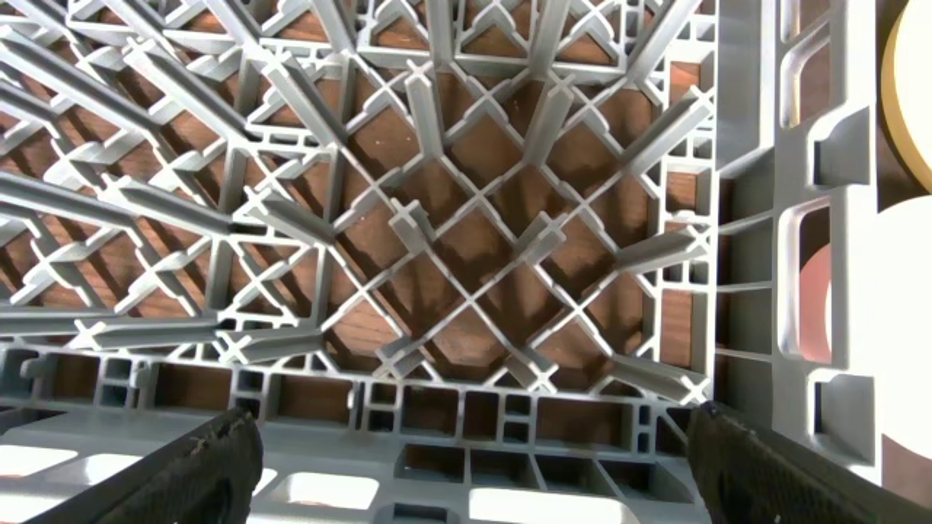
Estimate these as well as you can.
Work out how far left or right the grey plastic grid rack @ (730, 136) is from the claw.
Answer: I'd say 0.135 m to the right.
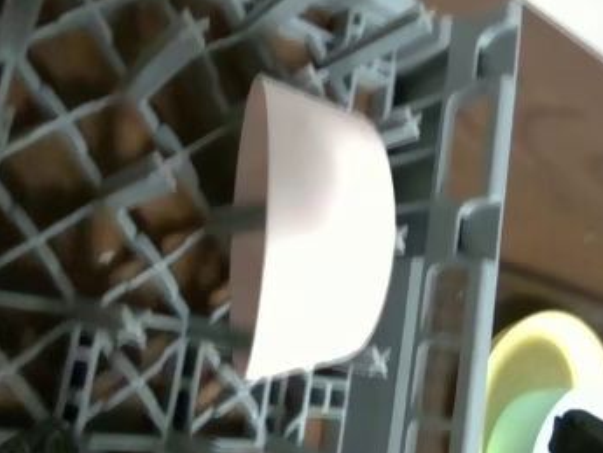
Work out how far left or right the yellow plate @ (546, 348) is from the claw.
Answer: I'd say 0.184 m to the right.
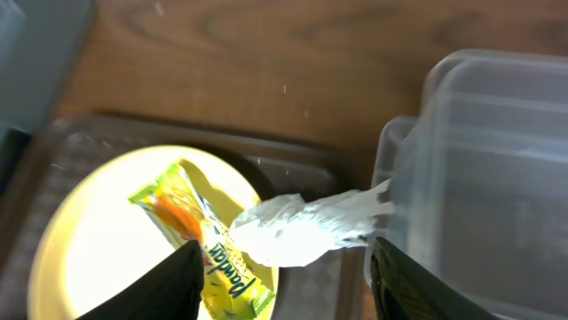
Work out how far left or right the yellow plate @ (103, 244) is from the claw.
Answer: I'd say 0.145 m to the left.
